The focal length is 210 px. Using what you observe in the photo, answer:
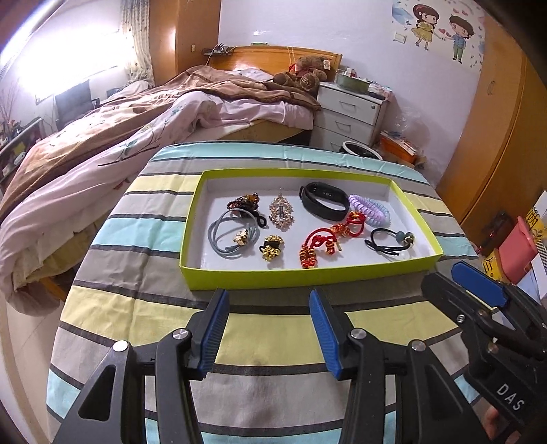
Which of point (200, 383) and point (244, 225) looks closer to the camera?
point (200, 383)

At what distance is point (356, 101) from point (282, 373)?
4.220 feet

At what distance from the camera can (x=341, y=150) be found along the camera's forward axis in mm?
1052

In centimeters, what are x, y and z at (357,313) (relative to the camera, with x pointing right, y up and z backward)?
(7.9, -6.8, -17.2)

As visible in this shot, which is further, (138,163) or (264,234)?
(138,163)

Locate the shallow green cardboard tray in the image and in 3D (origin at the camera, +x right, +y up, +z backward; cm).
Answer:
[308, 273], at (3.0, -2.8, -16.5)

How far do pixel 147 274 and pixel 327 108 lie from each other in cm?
130.5

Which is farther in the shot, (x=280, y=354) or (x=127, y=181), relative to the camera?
(x=127, y=181)

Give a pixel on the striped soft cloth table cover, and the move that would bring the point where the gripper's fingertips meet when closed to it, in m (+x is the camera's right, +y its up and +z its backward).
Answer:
(164,301), offset (-0.093, -0.019, -0.030)

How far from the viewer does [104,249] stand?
0.184 m

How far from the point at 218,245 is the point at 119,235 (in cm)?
12.6

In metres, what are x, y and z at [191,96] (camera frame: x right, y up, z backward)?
(-0.282, 0.509, -0.582)

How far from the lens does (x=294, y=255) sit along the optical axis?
20.8 cm

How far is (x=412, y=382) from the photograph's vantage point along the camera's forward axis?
0.155 feet

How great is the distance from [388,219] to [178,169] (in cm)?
32.4

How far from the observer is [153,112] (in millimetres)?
680

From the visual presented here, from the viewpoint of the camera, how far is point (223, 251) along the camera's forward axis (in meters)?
0.200

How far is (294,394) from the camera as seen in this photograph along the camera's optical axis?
0.406 feet

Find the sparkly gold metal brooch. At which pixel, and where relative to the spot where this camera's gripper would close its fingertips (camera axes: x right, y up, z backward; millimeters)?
(281, 213), offset (12, 63, -109)

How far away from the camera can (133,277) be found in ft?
0.551

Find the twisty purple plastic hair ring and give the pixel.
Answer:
(364, 208)

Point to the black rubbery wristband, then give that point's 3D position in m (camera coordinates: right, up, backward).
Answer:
(321, 207), at (0.059, 0.037, -0.238)

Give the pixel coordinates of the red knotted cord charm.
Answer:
(316,248)
